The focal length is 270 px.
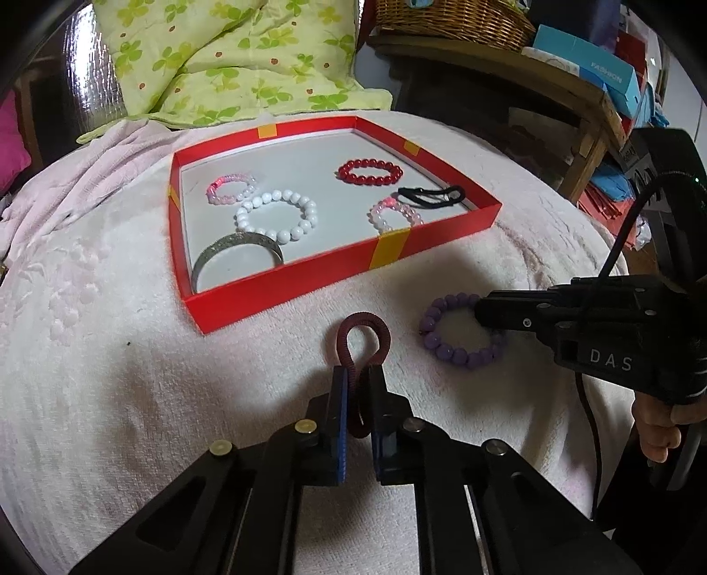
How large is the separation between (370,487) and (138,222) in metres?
0.294

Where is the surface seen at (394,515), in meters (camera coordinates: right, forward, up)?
(0.019, 0.095, -0.096)

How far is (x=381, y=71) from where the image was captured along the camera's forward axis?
757mm

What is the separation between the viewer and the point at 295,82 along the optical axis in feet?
1.737

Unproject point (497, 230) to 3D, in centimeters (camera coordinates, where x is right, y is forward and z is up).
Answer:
(14.6, 24.0, 7.4)

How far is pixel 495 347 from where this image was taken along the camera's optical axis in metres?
0.151

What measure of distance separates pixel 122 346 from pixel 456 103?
112.3cm

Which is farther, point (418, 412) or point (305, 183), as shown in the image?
point (305, 183)

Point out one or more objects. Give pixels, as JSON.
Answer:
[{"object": "dark red hair tie", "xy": [363, 338]}, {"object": "red bead bracelet", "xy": [370, 170]}, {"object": "wicker basket", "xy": [450, 17]}, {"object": "green patterned pillow", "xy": [230, 58]}, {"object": "white bead bracelet", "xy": [276, 215]}, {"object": "black hair tie", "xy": [431, 194]}]

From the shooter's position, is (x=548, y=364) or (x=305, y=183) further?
(x=305, y=183)

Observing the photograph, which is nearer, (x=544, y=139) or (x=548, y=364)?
(x=548, y=364)

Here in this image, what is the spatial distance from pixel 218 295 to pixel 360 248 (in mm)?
83

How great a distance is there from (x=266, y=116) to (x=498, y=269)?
1.678 feet

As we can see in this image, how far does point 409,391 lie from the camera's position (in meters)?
0.132

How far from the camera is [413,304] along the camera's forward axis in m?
0.166

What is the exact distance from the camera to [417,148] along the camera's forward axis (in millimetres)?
276

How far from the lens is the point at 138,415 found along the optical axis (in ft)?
0.345

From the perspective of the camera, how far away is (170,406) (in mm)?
113
